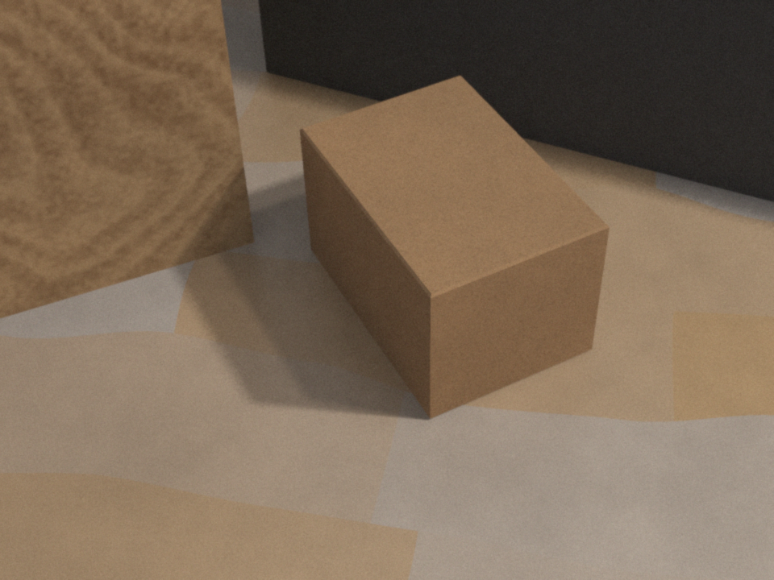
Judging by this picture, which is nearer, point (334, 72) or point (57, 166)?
point (57, 166)

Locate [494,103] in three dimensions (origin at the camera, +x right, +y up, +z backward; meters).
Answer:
(0.044, 0.076, -0.496)

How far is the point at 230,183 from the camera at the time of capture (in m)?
0.437

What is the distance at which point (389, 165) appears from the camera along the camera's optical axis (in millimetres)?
400

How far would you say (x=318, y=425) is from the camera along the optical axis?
398mm

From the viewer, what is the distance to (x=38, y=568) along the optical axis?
1.190 ft

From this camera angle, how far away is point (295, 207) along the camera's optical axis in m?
0.474

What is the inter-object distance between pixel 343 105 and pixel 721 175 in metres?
0.160

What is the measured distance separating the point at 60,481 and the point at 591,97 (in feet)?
0.802

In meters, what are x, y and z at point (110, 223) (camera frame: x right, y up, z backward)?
(-0.097, 0.023, -0.427)

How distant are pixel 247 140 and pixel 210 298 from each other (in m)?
0.092

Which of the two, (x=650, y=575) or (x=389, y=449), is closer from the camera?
(x=650, y=575)

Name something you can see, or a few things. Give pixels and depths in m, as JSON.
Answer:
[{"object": "box", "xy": [452, 242], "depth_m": 0.373}]

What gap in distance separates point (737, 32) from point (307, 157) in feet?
0.518

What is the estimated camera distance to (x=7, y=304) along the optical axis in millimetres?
433

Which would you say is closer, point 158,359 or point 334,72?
point 158,359

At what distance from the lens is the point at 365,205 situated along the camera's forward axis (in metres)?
0.386

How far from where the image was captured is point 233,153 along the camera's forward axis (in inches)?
16.87
